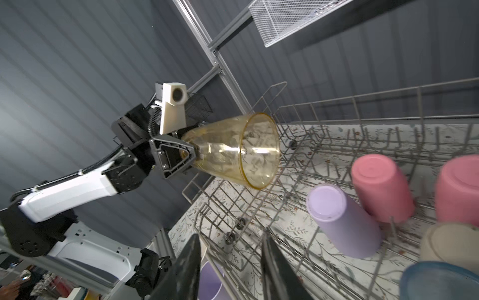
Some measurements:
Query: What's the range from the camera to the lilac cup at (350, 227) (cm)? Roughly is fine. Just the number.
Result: 25
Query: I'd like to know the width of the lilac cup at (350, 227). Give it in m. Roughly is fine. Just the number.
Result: 0.07
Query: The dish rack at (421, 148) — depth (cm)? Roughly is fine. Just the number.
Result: 39
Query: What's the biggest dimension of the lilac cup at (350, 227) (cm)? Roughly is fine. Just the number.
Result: 15
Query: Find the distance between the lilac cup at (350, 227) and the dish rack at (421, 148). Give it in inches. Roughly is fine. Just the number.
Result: 12
